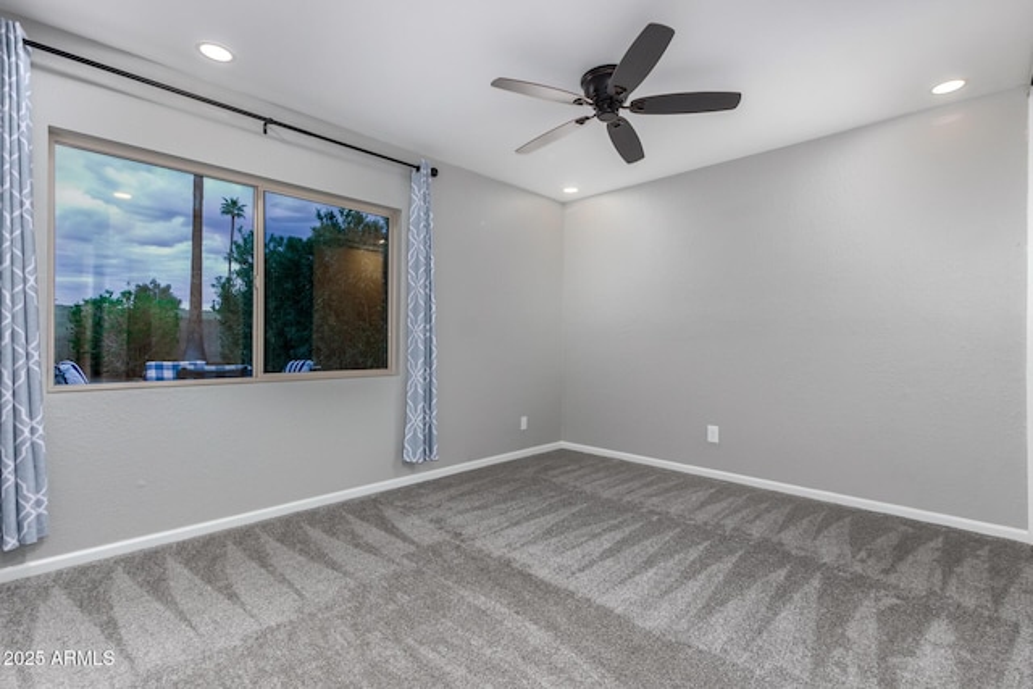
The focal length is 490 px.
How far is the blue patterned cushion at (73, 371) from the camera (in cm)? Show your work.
Edges: (54, 377), (87, 378)
Real size: about 16.8 cm
Apparent size = sqrt((87 - 54)^2 + (378 - 377)^2) = 33 px
Distance from the camera = focal length * real size / apparent size = 490 * 16.8 / 33 = 249.5 cm
